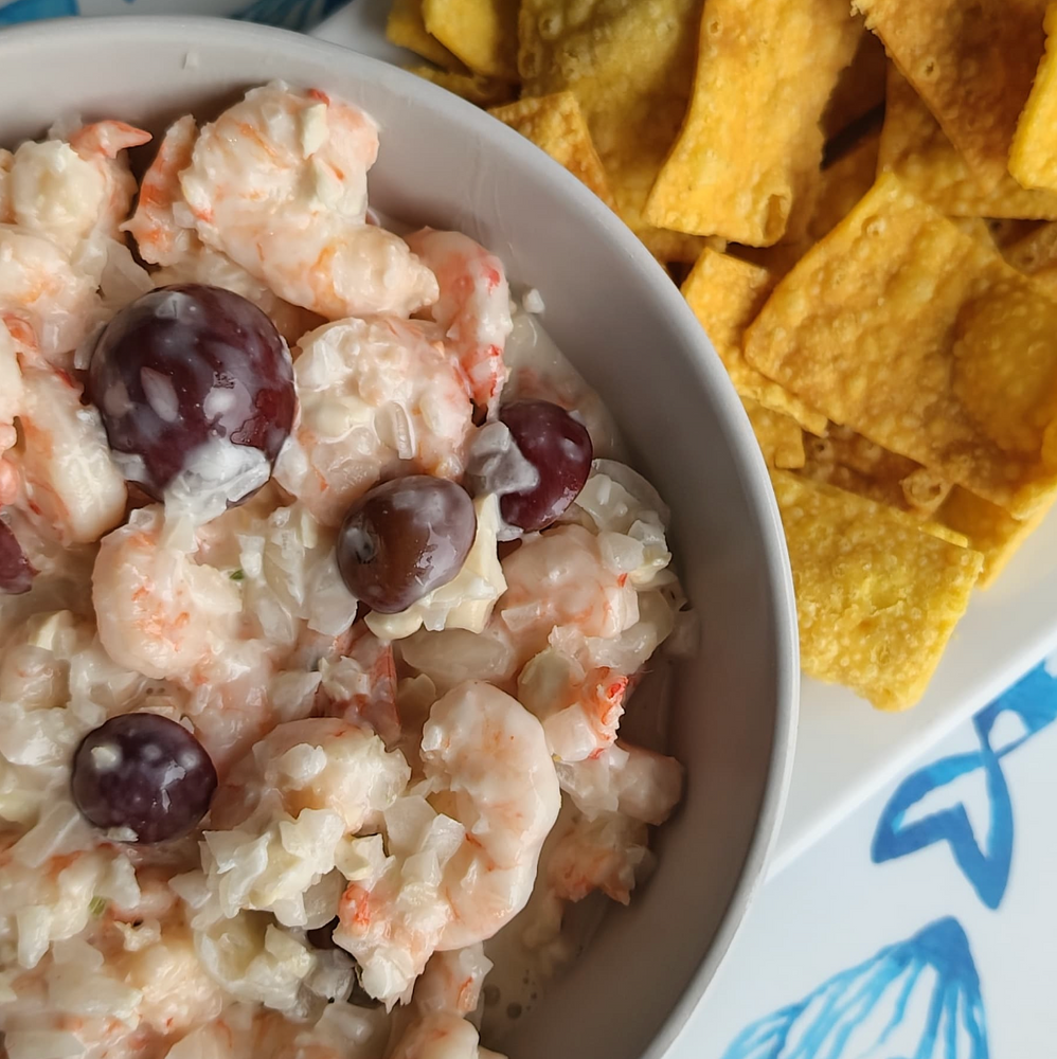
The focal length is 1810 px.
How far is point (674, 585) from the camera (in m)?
0.244
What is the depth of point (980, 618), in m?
0.271
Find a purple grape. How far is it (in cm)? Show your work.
Position in the image: (190, 380)
Endpoints: (96, 406), (289, 355)
Size in pixels = √((289 − 96)² + (406 − 355)²) = 200 px
Actual size ≈ 2.3 cm
Distance = focal length × actual size / size in pixels = 1810 × 2.3 / 200 = 20.8 cm
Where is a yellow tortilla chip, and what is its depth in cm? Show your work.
Position in the image: (871, 590)
Endpoints: (782, 471), (924, 689)
Size in pixels = √((924 − 782)² + (689 − 471)²) = 260 px
Actual size ≈ 3.8 cm
Distance = focal length × actual size / size in pixels = 1810 × 3.8 / 260 = 26.5 cm
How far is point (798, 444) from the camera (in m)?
0.276
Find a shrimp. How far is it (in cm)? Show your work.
Position in the image: (458, 840)
Endpoints: (381, 999), (521, 706)
Size in pixels = √((521 − 381)² + (999 − 706)²) = 325 px
Actual size ≈ 3.9 cm
Distance = focal length × actual size / size in pixels = 1810 × 3.9 / 325 = 21.7 cm
